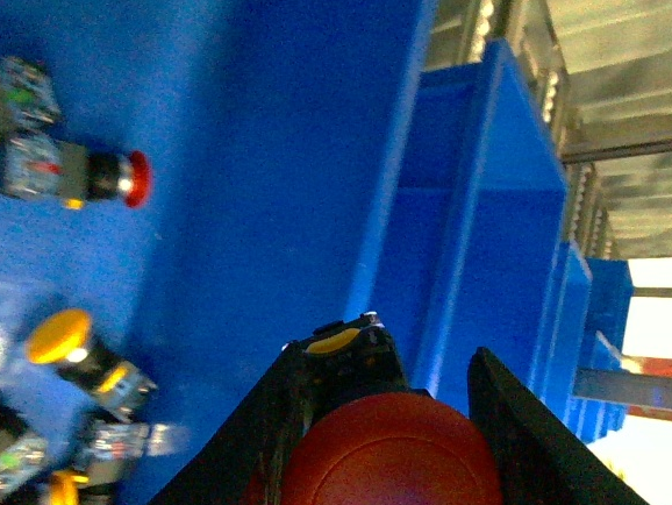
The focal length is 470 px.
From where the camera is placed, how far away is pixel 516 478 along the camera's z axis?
0.07 meters

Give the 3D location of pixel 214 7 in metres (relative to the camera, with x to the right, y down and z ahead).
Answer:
(-0.096, -0.194, 0.369)

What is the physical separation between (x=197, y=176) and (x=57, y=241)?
108 mm

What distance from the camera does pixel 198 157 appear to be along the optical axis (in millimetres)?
356

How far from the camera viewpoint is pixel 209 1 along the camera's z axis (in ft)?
1.20

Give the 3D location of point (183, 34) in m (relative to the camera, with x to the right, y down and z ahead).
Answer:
(-0.114, -0.162, 0.347)

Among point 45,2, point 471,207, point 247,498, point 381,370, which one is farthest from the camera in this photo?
point 471,207

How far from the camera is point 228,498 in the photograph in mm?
60

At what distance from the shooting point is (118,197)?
29.7 centimetres

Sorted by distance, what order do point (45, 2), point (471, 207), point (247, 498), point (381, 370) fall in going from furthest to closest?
point (471, 207) → point (45, 2) → point (381, 370) → point (247, 498)

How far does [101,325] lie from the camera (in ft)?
1.01

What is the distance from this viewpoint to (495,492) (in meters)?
0.07

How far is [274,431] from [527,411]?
0.133ft

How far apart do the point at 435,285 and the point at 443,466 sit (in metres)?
0.30

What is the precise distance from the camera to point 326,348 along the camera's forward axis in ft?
0.33

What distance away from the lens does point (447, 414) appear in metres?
0.08

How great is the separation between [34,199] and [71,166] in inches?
1.46

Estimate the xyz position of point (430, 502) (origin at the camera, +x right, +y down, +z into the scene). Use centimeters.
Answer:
(1.5, 3.9, 7.1)

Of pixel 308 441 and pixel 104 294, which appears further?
pixel 104 294

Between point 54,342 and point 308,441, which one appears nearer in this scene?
point 308,441

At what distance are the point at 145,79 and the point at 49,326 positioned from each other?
17.5 centimetres

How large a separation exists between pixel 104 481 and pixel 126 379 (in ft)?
0.21

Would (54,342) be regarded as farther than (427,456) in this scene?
Yes
